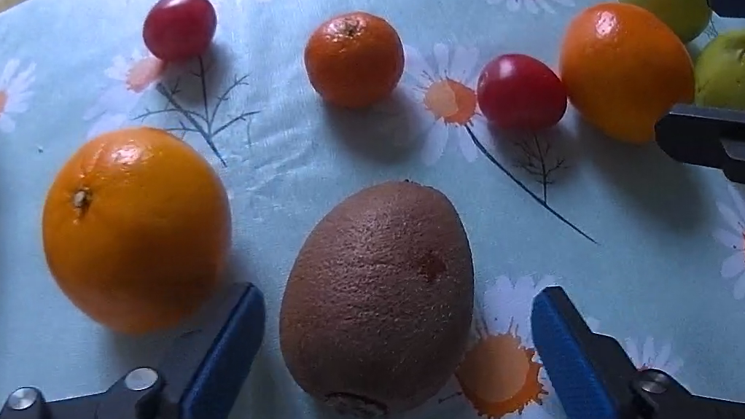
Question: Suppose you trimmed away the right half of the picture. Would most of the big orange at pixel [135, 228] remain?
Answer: yes

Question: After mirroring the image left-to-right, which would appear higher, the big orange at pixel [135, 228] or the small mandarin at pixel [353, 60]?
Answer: the small mandarin

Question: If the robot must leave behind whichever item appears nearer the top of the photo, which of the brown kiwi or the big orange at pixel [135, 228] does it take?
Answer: the brown kiwi

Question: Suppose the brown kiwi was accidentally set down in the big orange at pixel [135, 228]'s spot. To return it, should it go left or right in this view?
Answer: right

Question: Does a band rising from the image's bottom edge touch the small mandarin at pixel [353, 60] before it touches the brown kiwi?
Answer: no

